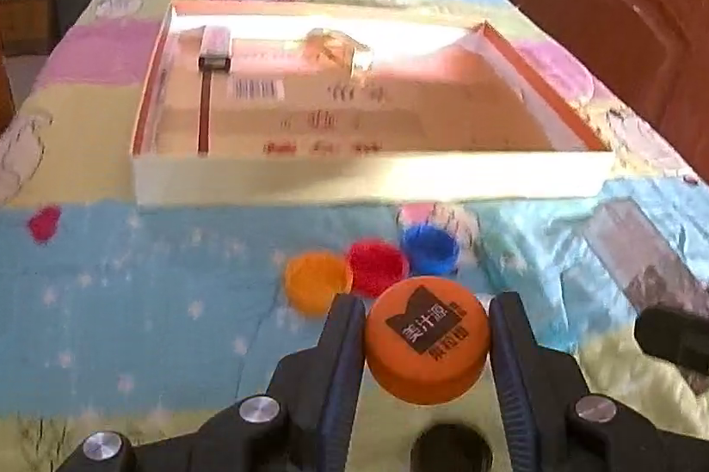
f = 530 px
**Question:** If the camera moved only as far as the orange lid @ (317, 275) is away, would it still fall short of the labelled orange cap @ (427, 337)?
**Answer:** No

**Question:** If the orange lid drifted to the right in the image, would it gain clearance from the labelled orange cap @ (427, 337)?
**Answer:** No

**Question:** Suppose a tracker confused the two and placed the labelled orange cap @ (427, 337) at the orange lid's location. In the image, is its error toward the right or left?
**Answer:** Left

